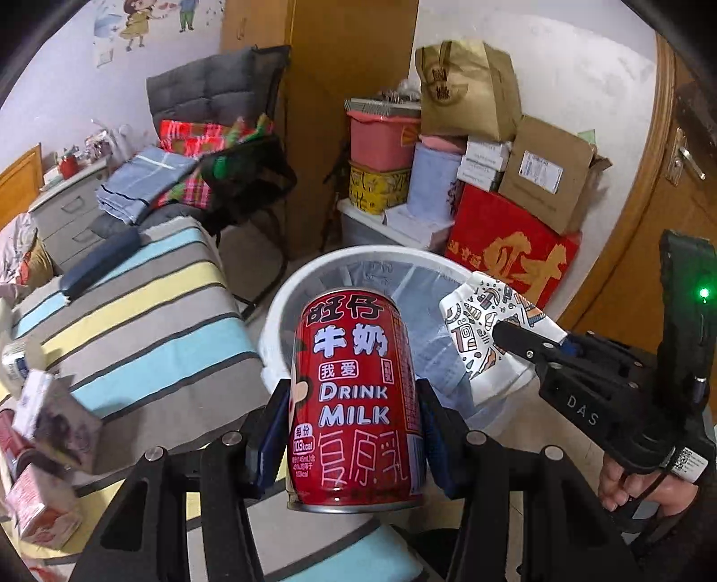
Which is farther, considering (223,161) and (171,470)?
(223,161)

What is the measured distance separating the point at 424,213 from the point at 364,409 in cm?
91.1

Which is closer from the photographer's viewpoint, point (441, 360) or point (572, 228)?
point (441, 360)

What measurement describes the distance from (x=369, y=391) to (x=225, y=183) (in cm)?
59.6

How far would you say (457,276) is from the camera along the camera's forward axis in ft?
0.986

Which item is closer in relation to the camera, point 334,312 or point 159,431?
point 334,312

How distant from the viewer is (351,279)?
323 millimetres

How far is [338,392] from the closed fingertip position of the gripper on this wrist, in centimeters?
4.7

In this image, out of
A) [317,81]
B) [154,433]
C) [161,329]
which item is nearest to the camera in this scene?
[154,433]

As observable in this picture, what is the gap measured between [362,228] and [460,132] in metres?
0.501

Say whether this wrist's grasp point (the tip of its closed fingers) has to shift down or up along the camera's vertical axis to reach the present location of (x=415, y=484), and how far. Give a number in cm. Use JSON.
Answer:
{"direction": "down", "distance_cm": 1.9}

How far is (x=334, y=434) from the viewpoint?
0.077 meters

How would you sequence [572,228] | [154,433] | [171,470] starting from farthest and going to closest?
[572,228]
[154,433]
[171,470]

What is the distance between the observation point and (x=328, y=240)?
1.175 m

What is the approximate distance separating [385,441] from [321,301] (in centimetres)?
5.9

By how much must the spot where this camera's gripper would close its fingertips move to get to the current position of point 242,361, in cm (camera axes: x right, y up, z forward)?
(-8.8, -0.3, 7.1)

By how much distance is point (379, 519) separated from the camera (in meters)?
0.136

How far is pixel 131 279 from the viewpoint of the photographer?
0.254 metres

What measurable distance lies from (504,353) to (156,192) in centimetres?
69.6

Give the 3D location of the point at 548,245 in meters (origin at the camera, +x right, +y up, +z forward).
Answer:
(0.538, 0.191, 0.612)

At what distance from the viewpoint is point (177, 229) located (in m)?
0.333

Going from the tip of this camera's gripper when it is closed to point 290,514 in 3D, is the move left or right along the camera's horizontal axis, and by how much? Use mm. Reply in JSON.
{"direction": "left", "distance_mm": 39}

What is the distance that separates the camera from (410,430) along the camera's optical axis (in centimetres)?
8.3

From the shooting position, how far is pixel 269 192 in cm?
73.5

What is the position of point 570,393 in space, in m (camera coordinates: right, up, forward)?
(0.091, -0.034, 0.087)

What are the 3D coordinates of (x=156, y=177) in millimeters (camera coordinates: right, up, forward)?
(-523, 357, 516)

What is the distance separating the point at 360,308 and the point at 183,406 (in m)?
0.160
